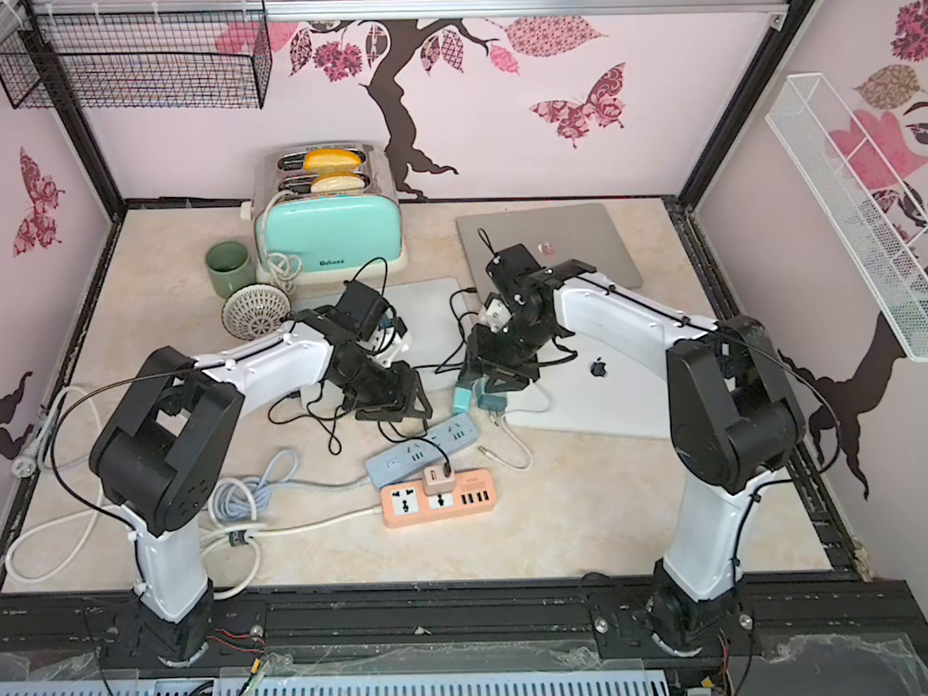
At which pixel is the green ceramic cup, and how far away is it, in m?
(229, 267), 1.074 m
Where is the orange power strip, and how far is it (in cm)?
(473, 492), 83.7 cm
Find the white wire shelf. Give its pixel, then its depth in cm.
(841, 180), 87.3 cm
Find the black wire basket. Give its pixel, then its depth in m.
(203, 40), 0.952 m
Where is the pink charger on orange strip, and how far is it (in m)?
(435, 482), 0.806 m
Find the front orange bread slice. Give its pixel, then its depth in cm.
(328, 183), 99.8 cm
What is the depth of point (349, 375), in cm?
77.6
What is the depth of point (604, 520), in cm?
84.2
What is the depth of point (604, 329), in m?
0.63
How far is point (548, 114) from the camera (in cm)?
113.5
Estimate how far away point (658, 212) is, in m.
1.23
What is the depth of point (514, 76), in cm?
107.2
